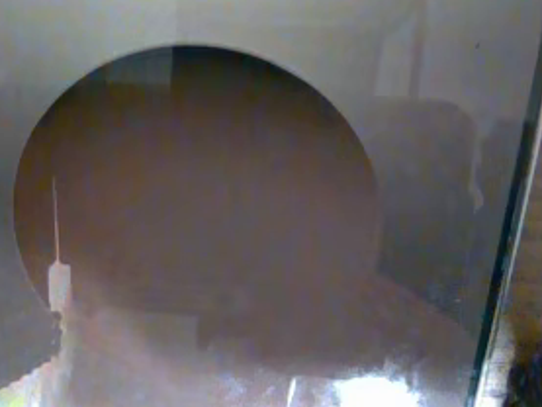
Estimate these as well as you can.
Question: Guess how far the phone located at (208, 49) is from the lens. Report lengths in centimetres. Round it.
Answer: Estimated at 7 centimetres.

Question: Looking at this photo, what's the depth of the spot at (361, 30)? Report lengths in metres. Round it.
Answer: Roughly 0.07 metres from the viewpoint.

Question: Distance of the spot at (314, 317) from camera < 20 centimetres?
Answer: Yes.

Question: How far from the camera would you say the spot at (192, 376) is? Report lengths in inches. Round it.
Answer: Around 4 inches.

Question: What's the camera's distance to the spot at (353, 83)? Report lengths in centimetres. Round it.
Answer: 7 centimetres.

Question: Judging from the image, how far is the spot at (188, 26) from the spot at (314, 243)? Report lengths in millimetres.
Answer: The distance is about 32 millimetres.

